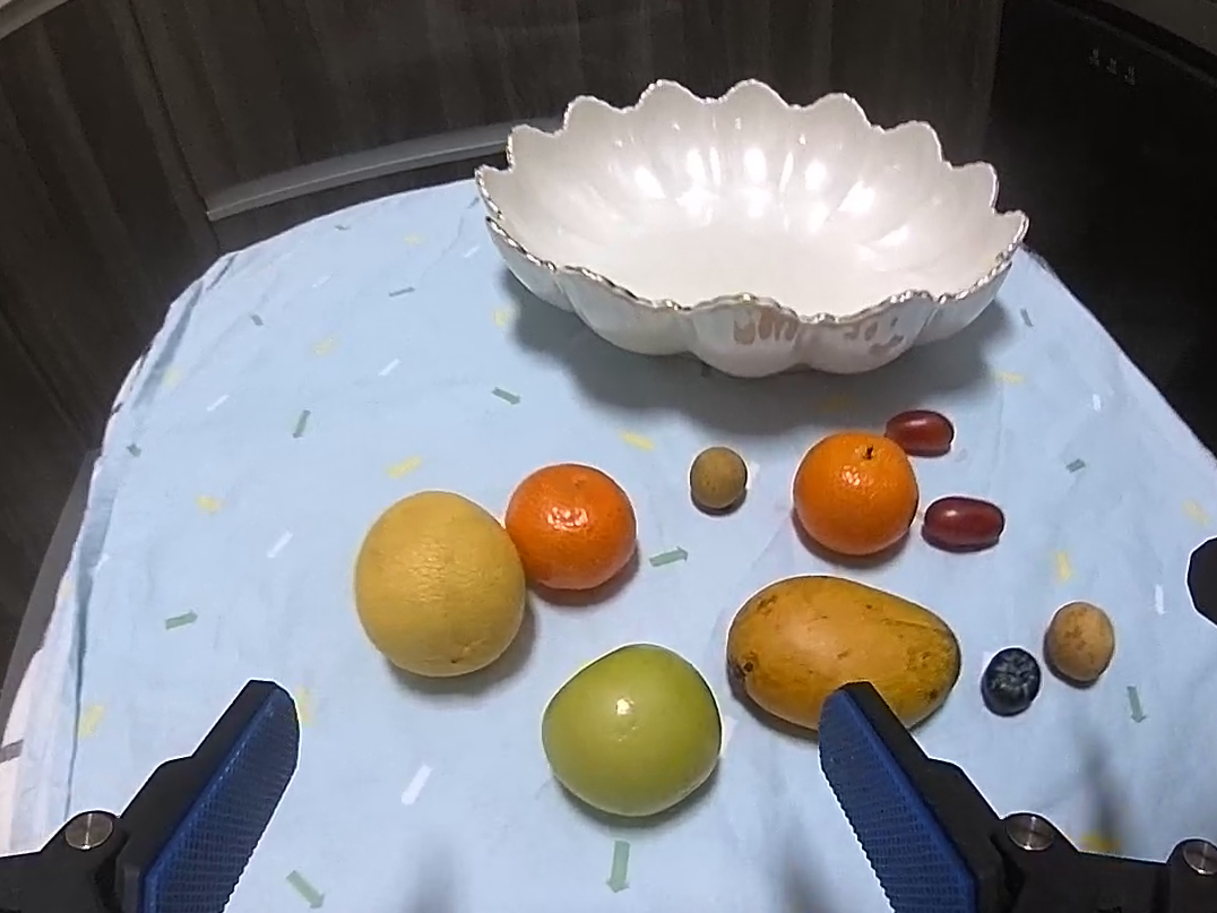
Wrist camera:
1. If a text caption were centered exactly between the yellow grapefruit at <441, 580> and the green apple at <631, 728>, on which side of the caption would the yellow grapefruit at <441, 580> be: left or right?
left
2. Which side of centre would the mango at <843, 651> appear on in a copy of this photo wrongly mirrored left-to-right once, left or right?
left
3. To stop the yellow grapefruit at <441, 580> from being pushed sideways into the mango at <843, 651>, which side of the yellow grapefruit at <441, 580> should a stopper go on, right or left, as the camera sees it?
right
